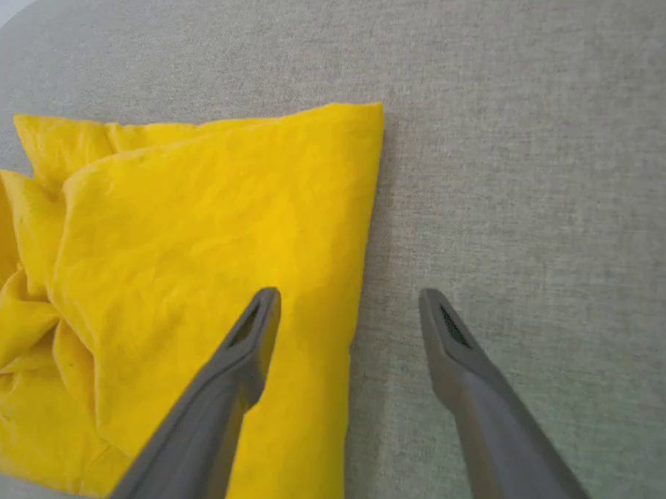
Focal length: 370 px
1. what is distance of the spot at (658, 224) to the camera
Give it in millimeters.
roughly 101 millimeters
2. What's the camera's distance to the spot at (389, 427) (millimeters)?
roughly 118 millimeters
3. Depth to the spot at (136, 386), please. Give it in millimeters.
roughly 132 millimeters
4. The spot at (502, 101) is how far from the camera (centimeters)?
roughly 13.0 centimeters
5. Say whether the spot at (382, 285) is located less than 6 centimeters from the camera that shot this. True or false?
false
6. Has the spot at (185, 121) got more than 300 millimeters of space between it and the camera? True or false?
false
